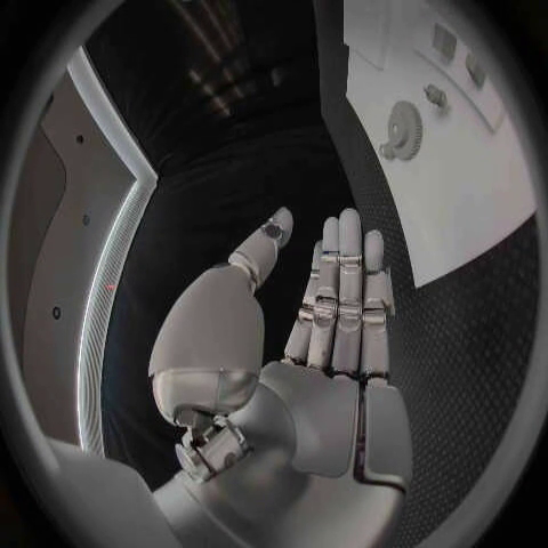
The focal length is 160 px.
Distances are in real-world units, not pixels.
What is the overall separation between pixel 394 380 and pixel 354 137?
37.5cm

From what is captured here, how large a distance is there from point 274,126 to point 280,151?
28.6 centimetres

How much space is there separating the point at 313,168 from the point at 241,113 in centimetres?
85.7

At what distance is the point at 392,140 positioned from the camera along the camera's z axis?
119 mm

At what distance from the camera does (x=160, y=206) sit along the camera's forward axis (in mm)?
1179

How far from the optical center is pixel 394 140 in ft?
0.379

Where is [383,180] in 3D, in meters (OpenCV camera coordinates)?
(0.163, -0.114, 0.188)

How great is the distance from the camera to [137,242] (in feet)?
3.694

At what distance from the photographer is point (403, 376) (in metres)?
0.159

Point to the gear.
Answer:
[400,128]

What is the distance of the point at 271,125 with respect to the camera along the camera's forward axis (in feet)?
3.716

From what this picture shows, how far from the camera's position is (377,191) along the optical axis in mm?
212

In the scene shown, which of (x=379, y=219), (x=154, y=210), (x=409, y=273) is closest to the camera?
(x=409, y=273)

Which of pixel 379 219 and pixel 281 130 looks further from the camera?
pixel 281 130

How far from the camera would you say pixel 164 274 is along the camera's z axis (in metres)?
0.942

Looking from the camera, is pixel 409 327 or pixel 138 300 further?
pixel 138 300

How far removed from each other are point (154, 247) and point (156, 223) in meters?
0.213

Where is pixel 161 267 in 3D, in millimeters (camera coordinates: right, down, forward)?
(-850, -40, 967)
